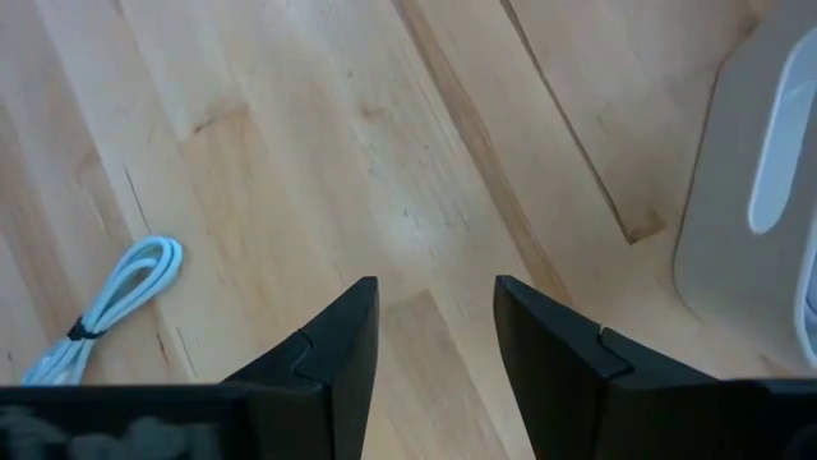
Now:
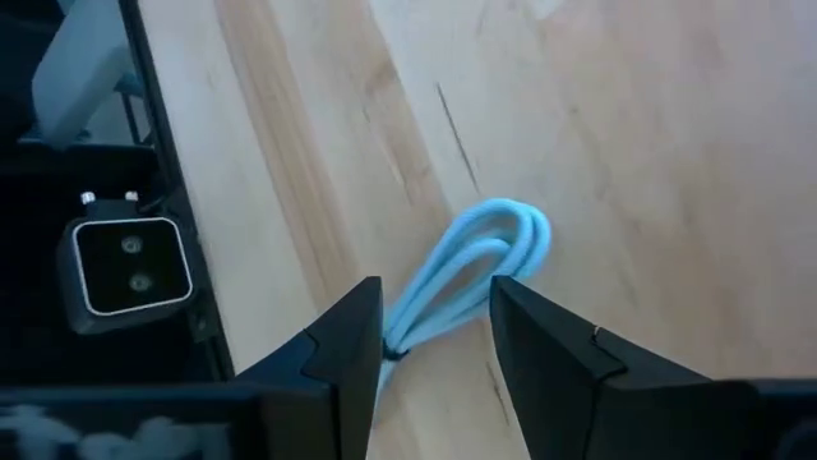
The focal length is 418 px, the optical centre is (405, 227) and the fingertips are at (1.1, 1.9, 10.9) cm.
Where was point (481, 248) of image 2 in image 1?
[141, 263]
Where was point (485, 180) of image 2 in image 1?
[153, 226]
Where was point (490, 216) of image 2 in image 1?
[150, 246]
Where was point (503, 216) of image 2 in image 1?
[156, 246]
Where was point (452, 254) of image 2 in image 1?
[126, 266]
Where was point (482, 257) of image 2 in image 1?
[140, 268]
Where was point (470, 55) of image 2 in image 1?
[144, 155]
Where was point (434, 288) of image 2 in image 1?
[115, 285]
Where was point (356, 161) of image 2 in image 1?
[72, 213]
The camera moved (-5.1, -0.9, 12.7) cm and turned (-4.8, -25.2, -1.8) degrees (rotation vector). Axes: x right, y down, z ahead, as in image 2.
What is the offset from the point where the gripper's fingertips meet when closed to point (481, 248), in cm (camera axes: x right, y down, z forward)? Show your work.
Same point in image 1: (141, 263)
Lens distortion: small
Corrected for the turn = (141, 263) rotated by (4.8, 25.2, 1.8) degrees = (353, 220)
Disparity in x = 353 - 481 = -128 px
Pixels from centre = 353 - 405 = -52 px
Depth = (focal length · move right - pixels from centre · move ahead) / disparity = (418 · (-5.1) - (-52) · 12.7) / (-128) = (-2131.8 - (-660.4)) / (-128) = -1471.4 / (-128) = 11.5 cm
Right of the camera = (x - centre x) · depth / focal length = (481 - 405) · 11.5 / 418 = 2.1 cm
Down from the camera = (y - centre y) · depth / focal length = (248 - 227) · 11.5 / 418 = 0.6 cm
Offset = (right, down, depth) - fingertips = (2.1, 0.6, 11.5) - (1.1, 1.9, 10.9) = (1.0, -1.3, 0.6) cm
Between the fingers? maybe
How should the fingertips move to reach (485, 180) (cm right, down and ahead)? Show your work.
Same point in image 1: (153, 226)
Lens distortion: small
Corrected for the turn = (153, 226) rotated by (4.8, 25.2, 1.8) degrees = (362, 189)
Disparity in x = 362 - 485 = -123 px
Pixels from centre = 362 - 405 = -43 px
Depth = (focal length · move right - pixels from centre · move ahead) / disparity = (418 · (-5.1) - (-43) · 12.7) / (-123) = (-2131.8 - (-546.1)) / (-123) = -1585.7 / (-123) = 12.9 cm
Right of the camera = (x - centre x) · depth / focal length = (485 - 405) · 12.9 / 418 = 2.5 cm
Down from the camera = (y - centre y) · depth / focal length = (180 - 227) · 12.9 / 418 = -1.5 cm
Offset = (right, down, depth) - fingertips = (2.5, -1.5, 12.9) - (1.1, 1.9, 10.9) = (1.4, -3.4, 2.0) cm
Between the fingers? no
